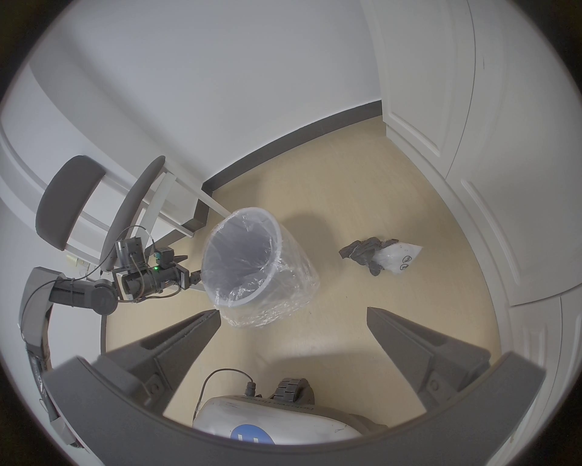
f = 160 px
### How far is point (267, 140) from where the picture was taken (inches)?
30.3 in.

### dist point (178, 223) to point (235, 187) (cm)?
39.8 cm.

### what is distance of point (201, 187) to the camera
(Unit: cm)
89.0 cm.

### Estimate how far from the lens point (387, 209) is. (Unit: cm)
47.7 cm.

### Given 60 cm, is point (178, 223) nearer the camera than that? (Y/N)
N.

